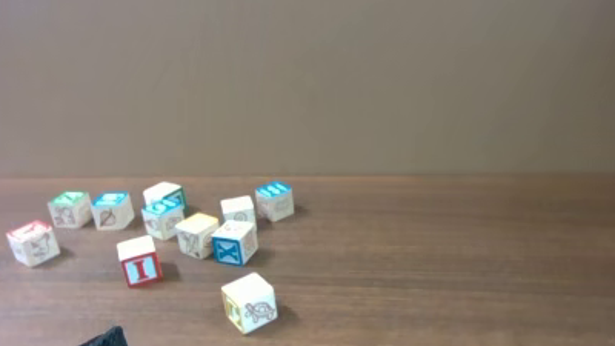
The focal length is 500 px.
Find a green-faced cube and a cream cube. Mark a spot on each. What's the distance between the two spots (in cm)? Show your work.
Green-faced cube: at (71, 214), depth ≈ 53.3 cm
Cream cube: at (33, 245), depth ≈ 46.9 cm
Difference across the image ≈ 2.4 cm
Depth difference = 53.3 - 46.9 = 6.4 cm
Distance = √(difference across the image² + depth difference²) = √(2.4² + 6.4²) = 6.8 cm
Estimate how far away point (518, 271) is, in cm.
43.9
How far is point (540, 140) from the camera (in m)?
0.618
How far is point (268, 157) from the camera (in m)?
0.648
